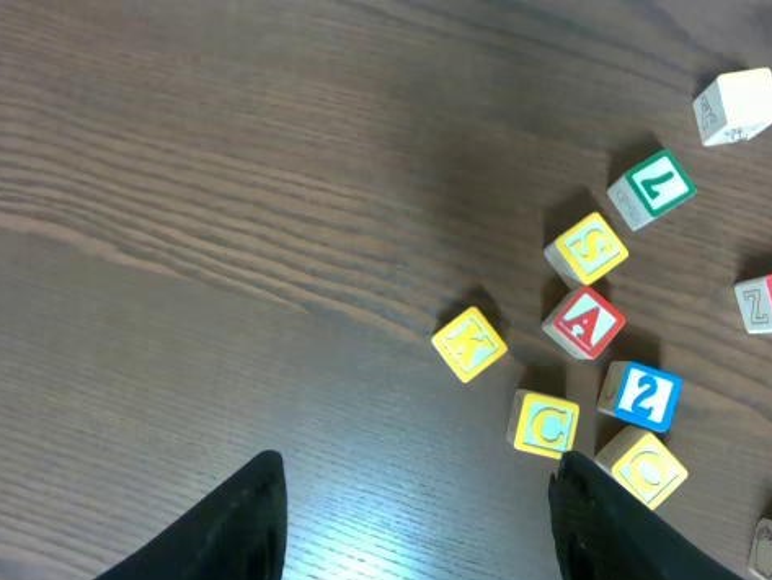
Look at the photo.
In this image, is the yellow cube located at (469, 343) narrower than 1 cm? no
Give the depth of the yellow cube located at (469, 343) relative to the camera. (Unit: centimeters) 28.1 cm
